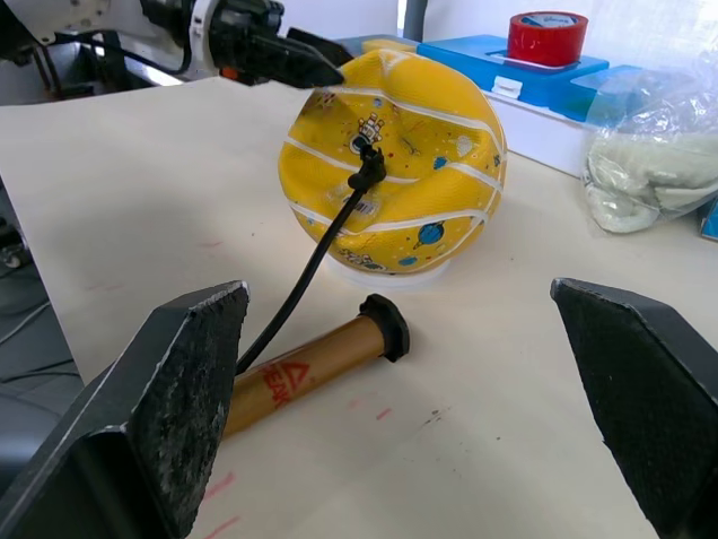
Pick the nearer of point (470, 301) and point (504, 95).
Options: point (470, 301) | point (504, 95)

point (470, 301)

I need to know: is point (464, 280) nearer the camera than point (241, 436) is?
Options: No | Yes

No

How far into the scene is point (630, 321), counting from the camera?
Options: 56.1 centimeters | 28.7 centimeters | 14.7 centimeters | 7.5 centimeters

7.5 centimeters

